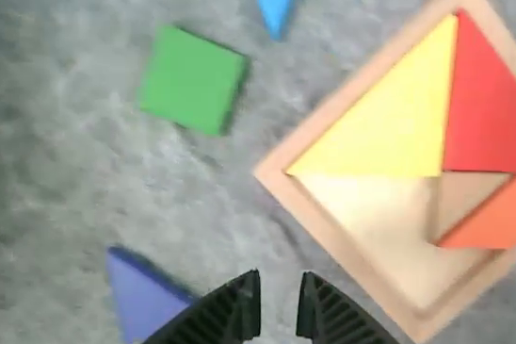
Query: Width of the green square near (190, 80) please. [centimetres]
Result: Approximately 4cm
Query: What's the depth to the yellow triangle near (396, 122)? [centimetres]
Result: Approximately 18cm
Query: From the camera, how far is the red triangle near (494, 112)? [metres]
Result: Approximately 0.19m
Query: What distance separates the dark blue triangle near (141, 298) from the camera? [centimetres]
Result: Approximately 19cm
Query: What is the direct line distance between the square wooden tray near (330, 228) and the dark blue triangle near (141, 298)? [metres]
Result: Approximately 0.09m
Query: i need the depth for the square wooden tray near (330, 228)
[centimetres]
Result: Approximately 20cm
